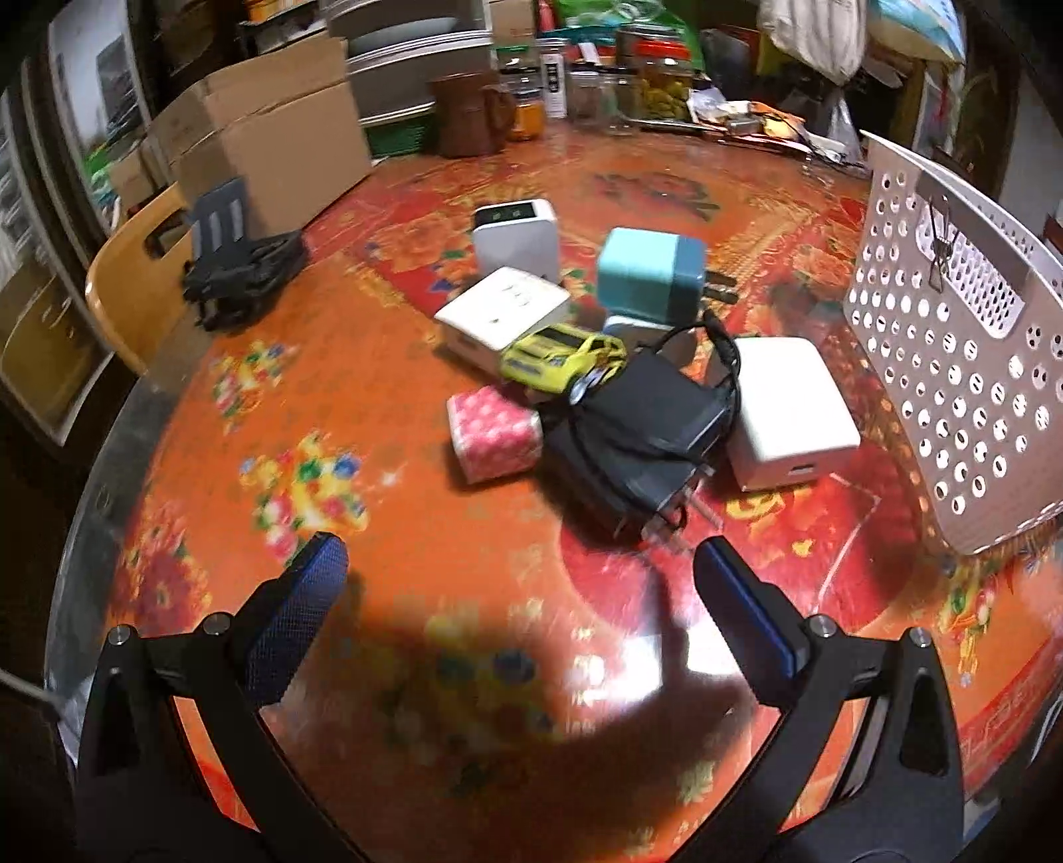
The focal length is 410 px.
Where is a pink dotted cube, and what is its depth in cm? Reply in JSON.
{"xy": [493, 431], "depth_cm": 15.4}
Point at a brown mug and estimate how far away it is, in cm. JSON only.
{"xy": [468, 123], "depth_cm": 43.8}
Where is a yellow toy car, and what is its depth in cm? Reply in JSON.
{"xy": [561, 355], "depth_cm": 15.0}
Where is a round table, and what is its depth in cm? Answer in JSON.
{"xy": [332, 411], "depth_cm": 21.5}
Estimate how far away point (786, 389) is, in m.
0.14
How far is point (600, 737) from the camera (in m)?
0.11
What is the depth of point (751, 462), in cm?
14.1
